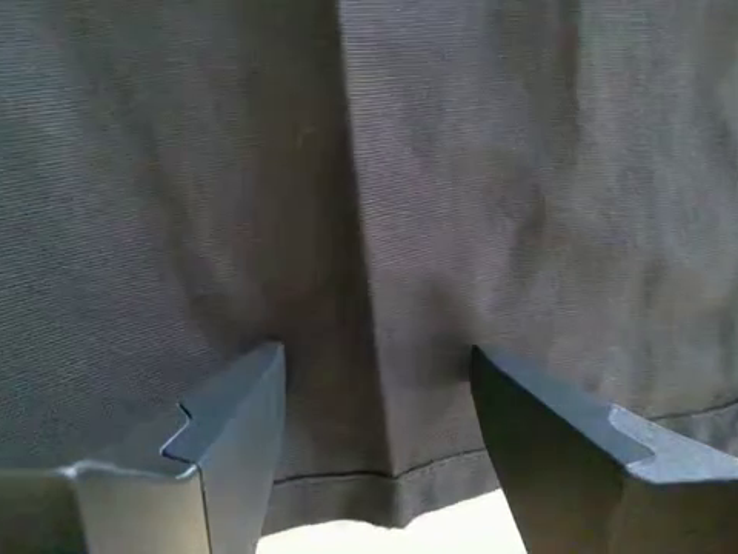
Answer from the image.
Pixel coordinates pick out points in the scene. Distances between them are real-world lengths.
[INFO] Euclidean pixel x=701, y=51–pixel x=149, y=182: 12.5 centimeters
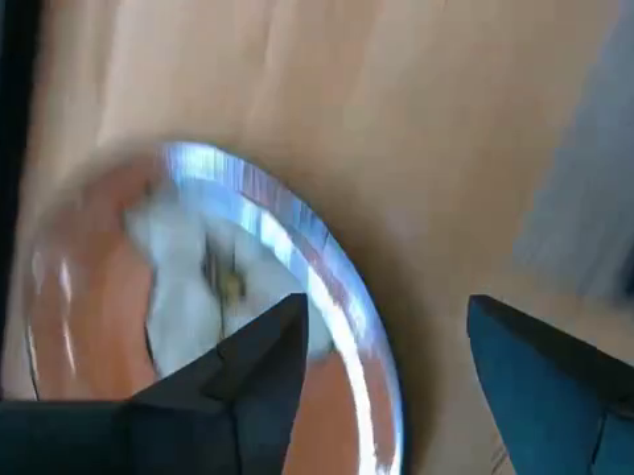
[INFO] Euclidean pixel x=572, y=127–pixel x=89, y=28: 21.9 centimeters
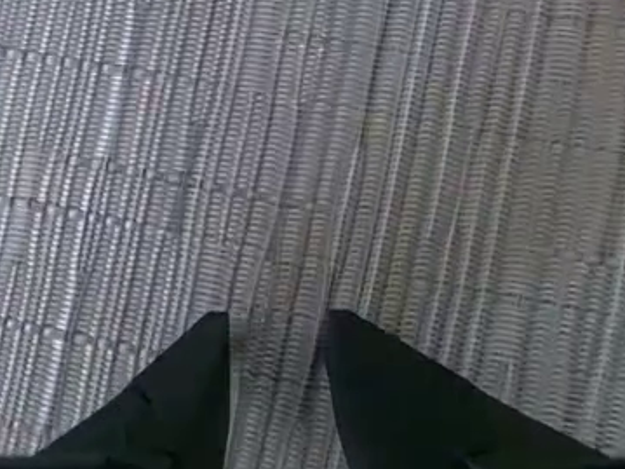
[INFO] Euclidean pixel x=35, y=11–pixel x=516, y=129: 9.3 centimeters
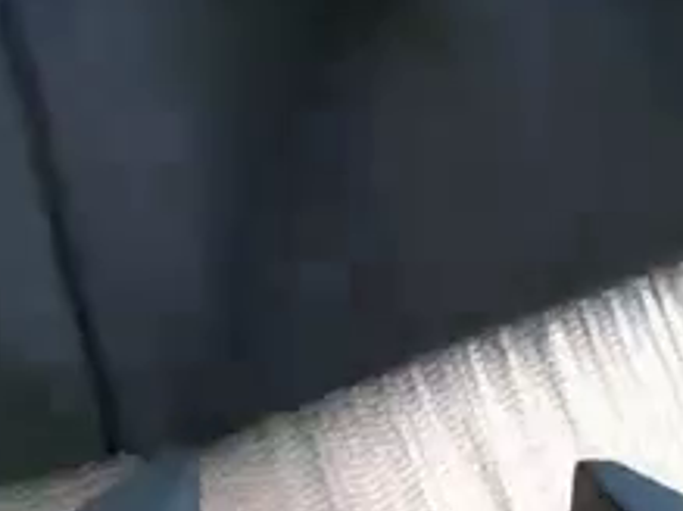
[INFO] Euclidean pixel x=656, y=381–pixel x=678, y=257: 1.7 centimeters
